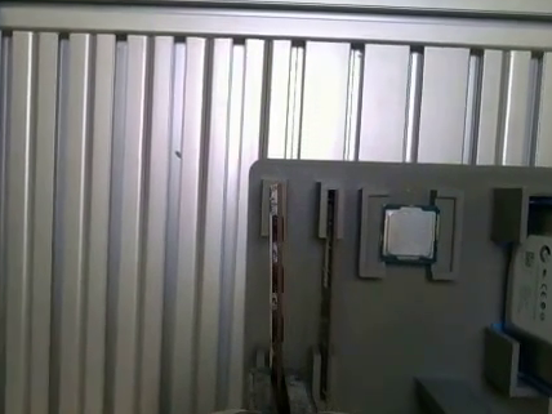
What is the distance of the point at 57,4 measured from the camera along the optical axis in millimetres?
339

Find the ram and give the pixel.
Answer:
(274, 285)

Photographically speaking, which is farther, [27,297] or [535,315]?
[27,297]

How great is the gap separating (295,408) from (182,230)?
0.758ft

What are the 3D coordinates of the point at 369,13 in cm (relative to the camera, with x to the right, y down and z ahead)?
(6.1, -12.8, 34.7)

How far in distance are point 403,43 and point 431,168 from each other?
0.279 ft

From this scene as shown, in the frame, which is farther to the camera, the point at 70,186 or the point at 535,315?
the point at 70,186

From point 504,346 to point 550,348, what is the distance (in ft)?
0.10

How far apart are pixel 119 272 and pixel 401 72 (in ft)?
0.76

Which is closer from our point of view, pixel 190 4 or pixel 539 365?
pixel 539 365

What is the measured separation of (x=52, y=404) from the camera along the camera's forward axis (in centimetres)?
34.4

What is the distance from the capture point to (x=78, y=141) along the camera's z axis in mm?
340

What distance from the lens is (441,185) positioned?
0.34m

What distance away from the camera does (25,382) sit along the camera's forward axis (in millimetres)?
343

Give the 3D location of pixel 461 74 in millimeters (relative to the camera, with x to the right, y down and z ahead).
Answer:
(121, -87, 347)

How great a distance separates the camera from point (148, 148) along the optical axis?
34.2 cm

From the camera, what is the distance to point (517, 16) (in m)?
0.35

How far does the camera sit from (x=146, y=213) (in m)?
0.34
